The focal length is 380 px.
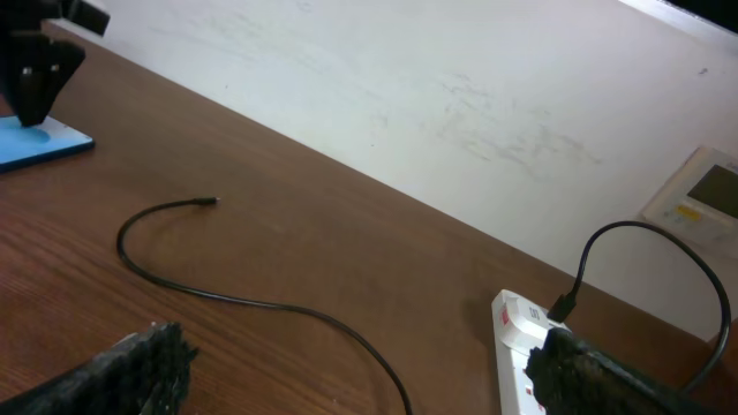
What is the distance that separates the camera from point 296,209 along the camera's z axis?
47.0 cm

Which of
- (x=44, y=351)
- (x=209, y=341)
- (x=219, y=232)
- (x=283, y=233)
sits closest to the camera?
(x=44, y=351)

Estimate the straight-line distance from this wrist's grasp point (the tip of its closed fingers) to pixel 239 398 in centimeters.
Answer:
19.9

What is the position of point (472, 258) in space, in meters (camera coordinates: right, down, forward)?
(0.156, 0.077, 0.547)

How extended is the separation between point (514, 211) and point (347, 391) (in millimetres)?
444

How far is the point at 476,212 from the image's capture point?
0.633 meters

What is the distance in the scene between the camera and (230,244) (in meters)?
0.368

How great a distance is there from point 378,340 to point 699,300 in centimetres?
60.6

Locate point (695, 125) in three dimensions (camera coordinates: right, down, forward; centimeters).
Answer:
(45.8, -11.3, 51.4)

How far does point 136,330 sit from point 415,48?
494 mm

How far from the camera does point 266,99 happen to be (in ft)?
2.072

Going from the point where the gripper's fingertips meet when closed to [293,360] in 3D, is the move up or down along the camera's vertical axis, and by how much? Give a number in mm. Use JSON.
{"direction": "down", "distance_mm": 85}

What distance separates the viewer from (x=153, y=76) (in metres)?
0.637

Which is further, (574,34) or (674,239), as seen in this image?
(674,239)

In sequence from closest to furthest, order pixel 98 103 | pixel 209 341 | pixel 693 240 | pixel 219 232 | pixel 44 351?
pixel 44 351
pixel 209 341
pixel 219 232
pixel 98 103
pixel 693 240

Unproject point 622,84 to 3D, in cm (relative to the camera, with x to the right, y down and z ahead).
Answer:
(35.6, -16.9, 51.5)

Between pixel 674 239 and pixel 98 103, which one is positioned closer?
pixel 98 103

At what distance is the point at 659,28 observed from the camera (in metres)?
0.481

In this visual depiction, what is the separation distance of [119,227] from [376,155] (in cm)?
39.7

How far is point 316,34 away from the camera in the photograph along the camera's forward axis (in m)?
0.574

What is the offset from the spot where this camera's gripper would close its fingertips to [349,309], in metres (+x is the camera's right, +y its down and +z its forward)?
(-0.015, 0.065, 0.265)

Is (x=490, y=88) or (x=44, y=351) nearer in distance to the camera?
(x=44, y=351)

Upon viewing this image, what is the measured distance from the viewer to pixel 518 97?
55.0cm

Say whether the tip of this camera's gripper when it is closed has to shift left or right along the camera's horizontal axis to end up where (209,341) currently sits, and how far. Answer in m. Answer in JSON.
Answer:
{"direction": "left", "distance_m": 0.115}

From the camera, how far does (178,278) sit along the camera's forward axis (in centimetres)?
31.0

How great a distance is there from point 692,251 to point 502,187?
12.12 inches
